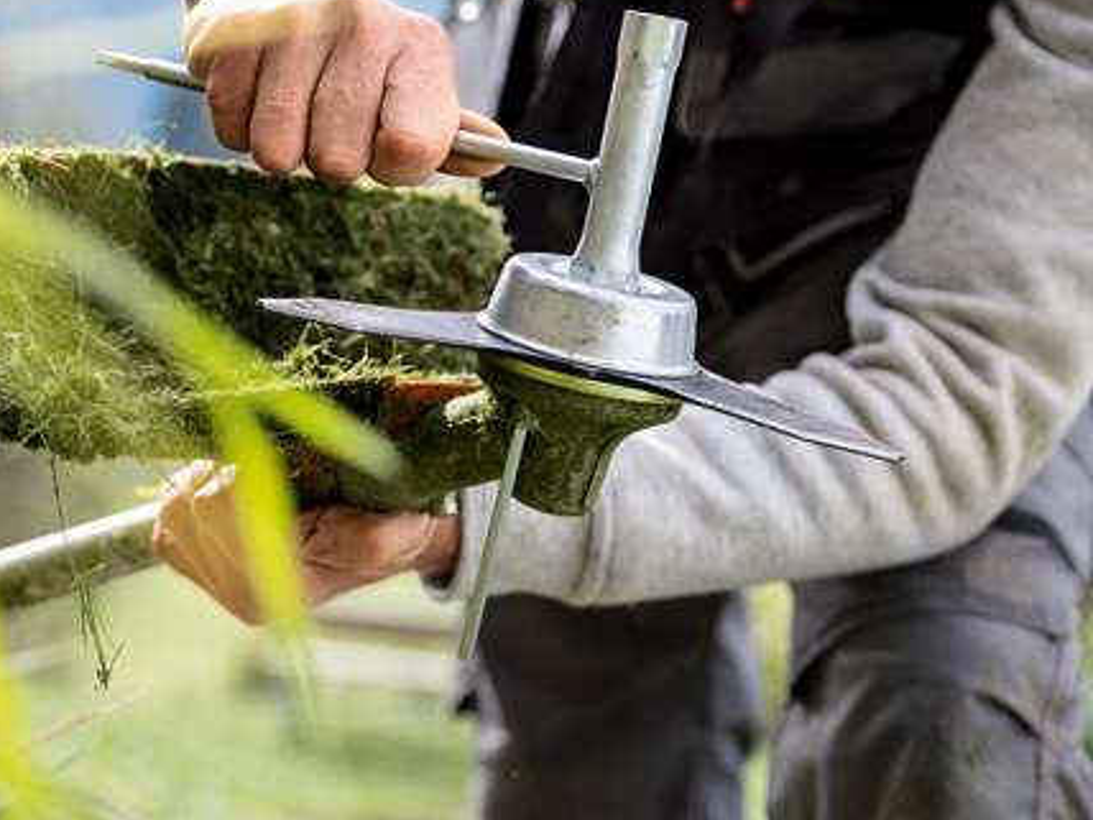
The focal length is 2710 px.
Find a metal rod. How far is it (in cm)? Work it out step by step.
Pixel: (463, 136)
Edge pixels: (95, 54), (596, 172)
Size in pixels = sqrt((596 - 95)**2 + (172 - 54)**2) = 515 px
Physical size ~ 18.9 cm
Distance from the camera = focal length * physical size / size in pixels = 2710 * 18.9 / 515 = 99.5 cm
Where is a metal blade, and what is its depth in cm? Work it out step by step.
Pixel: (580, 371)
Edge pixels: (259, 300), (897, 453)
Size in pixels = sqrt((897 - 259)**2 + (453 - 300)**2) = 656 px
Physical size ~ 21.9 cm
Distance from the camera = focal length * physical size / size in pixels = 2710 * 21.9 / 656 = 90.5 cm
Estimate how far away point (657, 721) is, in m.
1.587
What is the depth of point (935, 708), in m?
1.195
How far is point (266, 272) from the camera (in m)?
1.128
